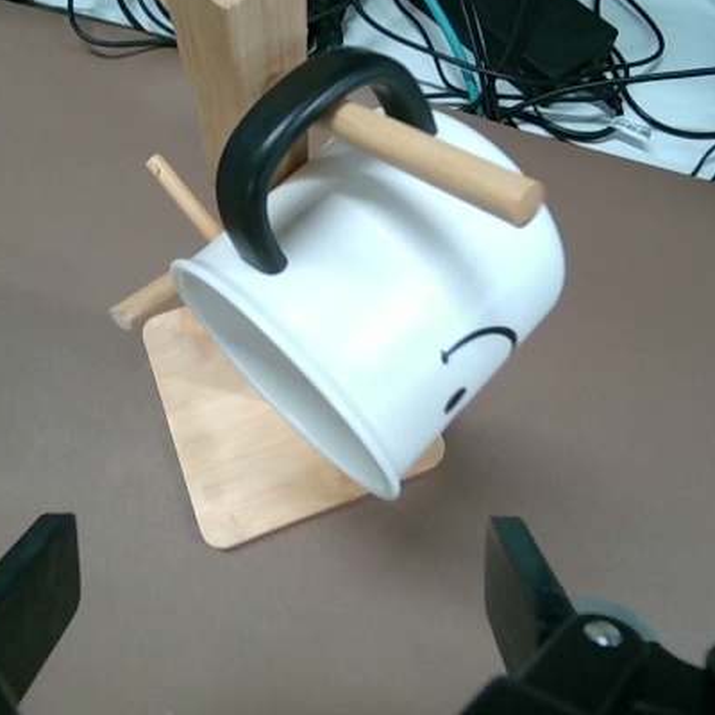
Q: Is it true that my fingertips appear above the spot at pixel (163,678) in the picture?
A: yes
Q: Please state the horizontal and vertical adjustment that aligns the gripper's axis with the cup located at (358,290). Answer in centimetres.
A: 1.9 to the right; 6.2 up
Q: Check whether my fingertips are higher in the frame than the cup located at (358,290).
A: no
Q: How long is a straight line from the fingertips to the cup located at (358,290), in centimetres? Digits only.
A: 6.7
